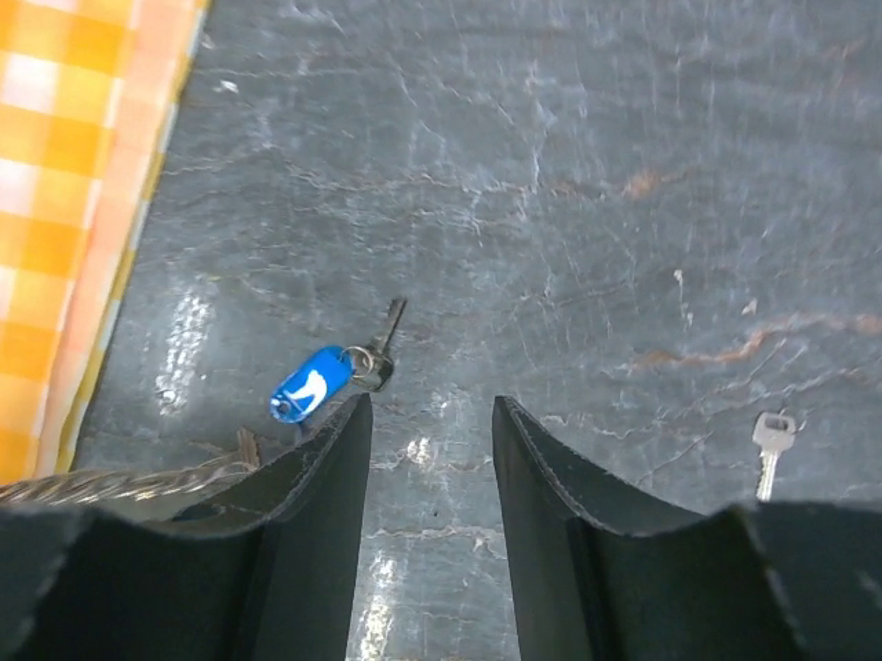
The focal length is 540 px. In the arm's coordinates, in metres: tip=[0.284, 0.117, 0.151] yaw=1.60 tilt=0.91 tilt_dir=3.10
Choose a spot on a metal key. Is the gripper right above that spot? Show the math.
Metal key: pixel (776, 430)
Spot straight below the gripper: (410, 380)
Gap right in the picture: about 0.212 m
Gap up in the picture: about -0.031 m
Picture right, in the arm's axes = (cos(yaw), sin(yaw)) = (cos(1.60), sin(1.60)) = (-0.029, 1.000)
Picture up, in the arm's axes = (-sin(yaw), cos(yaw)) = (-1.000, -0.029)
Move = gap right * picture right + gap up * picture up = 0.212 * (-0.029, 1.000) + (-0.031) * (-1.000, -0.029) = (0.025, 0.213) m
New position = tip + move = (0.284, 0.117) + (0.025, 0.213) = (0.309, 0.330) m
Length of the move = sqrt(0.025^2 + 0.213^2) = 0.214 m
Lined up (within 0.02 m)? 0.214 >= 0.02, so no
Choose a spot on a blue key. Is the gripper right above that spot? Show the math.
Blue key: pixel (328, 371)
Spot straight below the gripper: (410, 380)
Gap right in the picture: about -0.042 m
Gap up in the picture: about 0.005 m
Picture right, in the arm's axes = (cos(yaw), sin(yaw)) = (cos(1.60), sin(1.60)) = (-0.029, 1.000)
Picture up, in the arm's axes = (-sin(yaw), cos(yaw)) = (-1.000, -0.029)
Move = gap right * picture right + gap up * picture up = -0.042 * (-0.029, 1.000) + 0.005 * (-1.000, -0.029) = (-0.004, -0.042) m
New position = tip + move = (0.284, 0.117) + (-0.004, -0.042) = (0.280, 0.075) m
Length of the move = sqrt((-0.004)^2 + (-0.042)^2) = 0.042 m
Lined up (within 0.02 m)? 0.042 >= 0.02, so no
